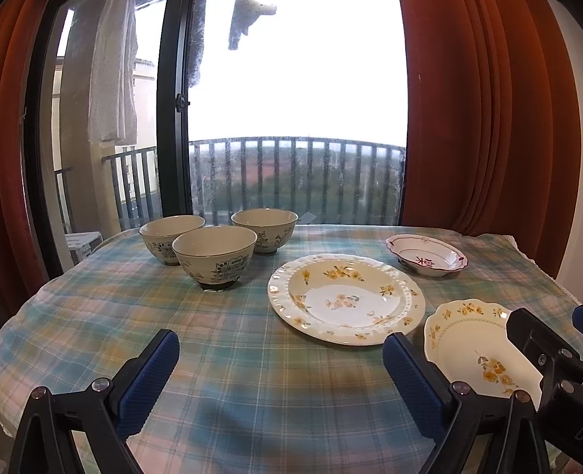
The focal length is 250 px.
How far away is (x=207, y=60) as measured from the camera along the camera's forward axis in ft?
2.03

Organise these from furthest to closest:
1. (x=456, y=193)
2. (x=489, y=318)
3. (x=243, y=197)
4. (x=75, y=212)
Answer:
1. (x=75, y=212)
2. (x=243, y=197)
3. (x=456, y=193)
4. (x=489, y=318)

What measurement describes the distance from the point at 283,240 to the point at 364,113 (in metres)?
0.49

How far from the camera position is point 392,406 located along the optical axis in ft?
0.58

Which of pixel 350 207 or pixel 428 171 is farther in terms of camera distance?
pixel 350 207

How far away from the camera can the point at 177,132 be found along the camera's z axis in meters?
0.66

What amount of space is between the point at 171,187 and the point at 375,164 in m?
0.62

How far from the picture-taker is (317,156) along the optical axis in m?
0.73

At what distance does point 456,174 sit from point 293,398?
0.65 meters

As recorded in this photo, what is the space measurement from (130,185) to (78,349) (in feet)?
7.73

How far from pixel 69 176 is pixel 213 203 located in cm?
218.0

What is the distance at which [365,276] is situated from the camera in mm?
368

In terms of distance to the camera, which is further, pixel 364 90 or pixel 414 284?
pixel 364 90

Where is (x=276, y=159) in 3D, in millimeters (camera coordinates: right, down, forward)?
(-44, -232, 740)

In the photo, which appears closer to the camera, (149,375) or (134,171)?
(149,375)

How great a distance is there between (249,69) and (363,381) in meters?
0.79

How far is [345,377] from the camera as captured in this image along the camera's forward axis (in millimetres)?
214

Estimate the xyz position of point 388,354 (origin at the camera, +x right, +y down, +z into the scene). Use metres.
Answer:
(0.044, 0.051, 0.099)

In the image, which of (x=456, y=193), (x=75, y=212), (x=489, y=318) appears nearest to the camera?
(x=489, y=318)

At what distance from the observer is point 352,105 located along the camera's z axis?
66.7 cm

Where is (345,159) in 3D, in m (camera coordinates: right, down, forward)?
(0.162, -0.234, 0.731)

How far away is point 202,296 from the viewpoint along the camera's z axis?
1.094 feet

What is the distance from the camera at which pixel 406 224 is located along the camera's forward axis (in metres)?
0.66
